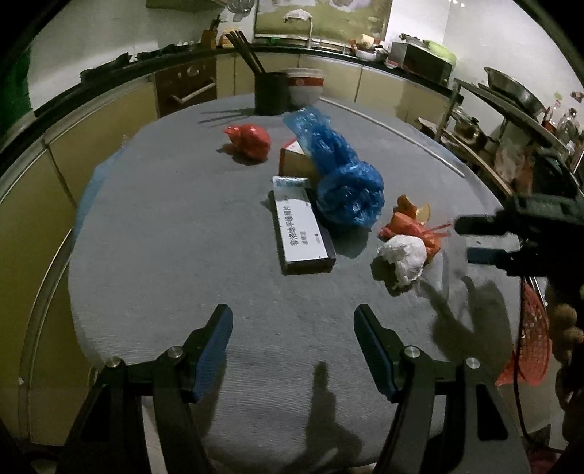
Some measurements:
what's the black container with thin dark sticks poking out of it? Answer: a chopstick holder
Which is farther away in this picture, the spot at (263, 221) or the dark chopstick holder at pixel (272, 93)? Answer: the dark chopstick holder at pixel (272, 93)
please estimate depth for the grey round table at pixel (183, 255)
Round it. Write numbers in words. Answer: twenty centimetres
Can you tell how far the white paper wad at pixel (403, 259) is from the camera? Round it. Write numbers in words. Answer: nineteen centimetres
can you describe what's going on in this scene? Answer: a dark gripper is reaching over a grey table in what looks like a kitchen. on the table there are crumpled blue, red and white items, a box with a label, and a dark holder with sticks in it. counters and cookware are visible around the edges.
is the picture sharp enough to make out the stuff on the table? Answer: yeah, the tabletop items are clear and evenly lit.
For the red crumpled bag at pixel (250, 140) and the spot at (450, 256), whose distance to the camera is larger? Answer: the red crumpled bag at pixel (250, 140)
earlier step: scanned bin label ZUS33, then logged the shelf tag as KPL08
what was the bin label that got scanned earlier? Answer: ZUS33
